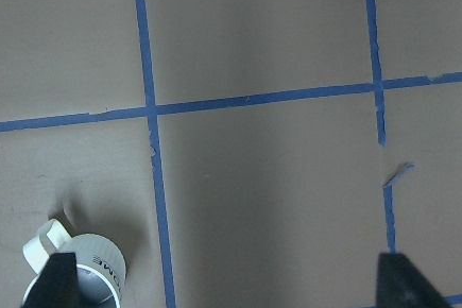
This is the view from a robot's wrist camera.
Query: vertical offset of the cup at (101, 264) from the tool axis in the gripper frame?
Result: 130 millimetres down
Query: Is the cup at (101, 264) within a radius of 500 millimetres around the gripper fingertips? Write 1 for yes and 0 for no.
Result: 1
